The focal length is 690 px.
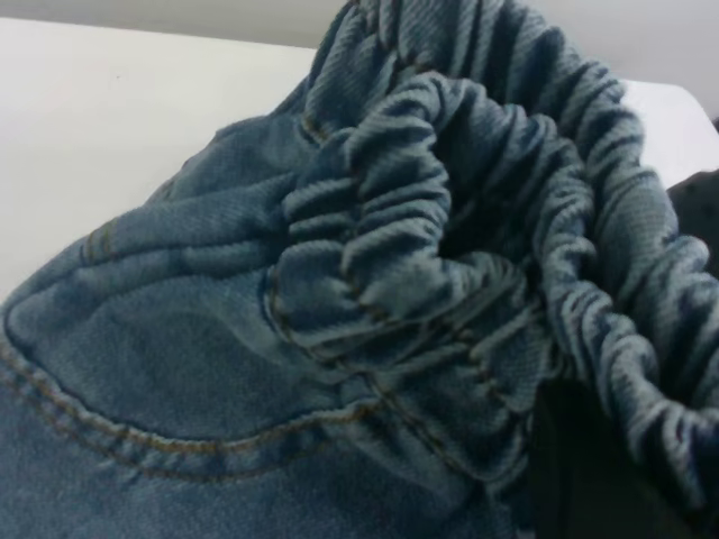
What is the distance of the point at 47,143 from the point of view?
34.7cm

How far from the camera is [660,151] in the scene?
25.43 inches

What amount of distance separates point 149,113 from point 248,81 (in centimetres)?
7.4

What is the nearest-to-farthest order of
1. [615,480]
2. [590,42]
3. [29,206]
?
[615,480] < [29,206] < [590,42]

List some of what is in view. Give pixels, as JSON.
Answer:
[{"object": "waistband", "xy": [451, 258]}]

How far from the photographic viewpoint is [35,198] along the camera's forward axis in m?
0.33

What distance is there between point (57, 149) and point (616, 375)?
32.1 cm

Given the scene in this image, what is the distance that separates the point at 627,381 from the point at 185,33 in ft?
1.37

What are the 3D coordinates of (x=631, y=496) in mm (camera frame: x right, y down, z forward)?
(33, 27, 87)

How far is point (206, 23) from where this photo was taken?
0.46m

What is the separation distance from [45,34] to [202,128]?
9.4 centimetres

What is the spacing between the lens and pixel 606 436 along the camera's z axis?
4.04 inches

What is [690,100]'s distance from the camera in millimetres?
728

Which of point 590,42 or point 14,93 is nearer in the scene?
point 14,93

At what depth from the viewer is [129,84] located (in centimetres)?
38.8

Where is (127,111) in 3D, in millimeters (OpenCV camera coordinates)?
(-130, -91, 378)

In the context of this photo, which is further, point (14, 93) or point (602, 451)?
point (14, 93)

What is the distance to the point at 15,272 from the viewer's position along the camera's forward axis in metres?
0.31
